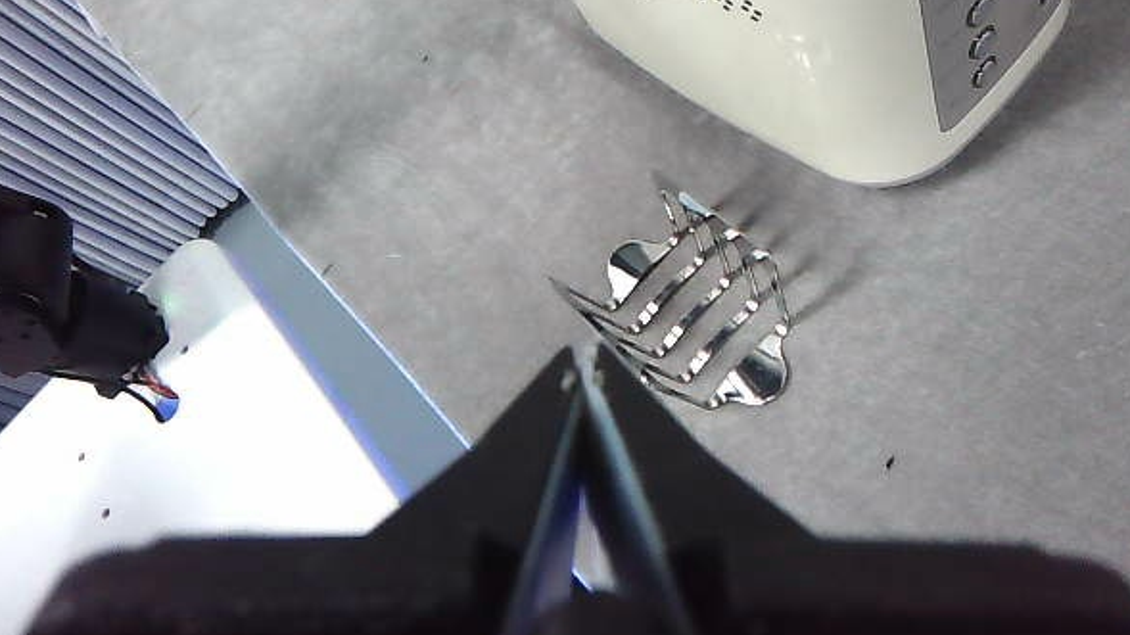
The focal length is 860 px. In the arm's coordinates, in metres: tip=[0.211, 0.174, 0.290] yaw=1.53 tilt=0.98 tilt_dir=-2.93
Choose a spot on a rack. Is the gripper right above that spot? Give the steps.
Rack: at (687, 307)
Spot straight below the gripper: (828, 630)
Error right in the image ≈ -0.047 m
Error up in the image ≈ 0.144 m
Image right, in the arm's axes = (cos(yaw), sin(yaw)) = (cos(1.53), sin(1.53)) = (0.041, 0.999)
Image up, in the arm's axes = (-sin(yaw), cos(yaw)) = (-0.999, 0.041)
Move = error right * image right + error up * image up = -0.047 * (0.041, 0.999) + 0.144 * (-0.999, 0.041) = (-0.146, -0.041) m
New position = tip + move = (0.211, 0.174) + (-0.146, -0.041) = (0.065, 0.133) m
Length of the move = sqrt((-0.146)^2 + (-0.041)^2) = 0.152 m
Lined up (within 0.02 m)? 0.152 >= 0.02, so no
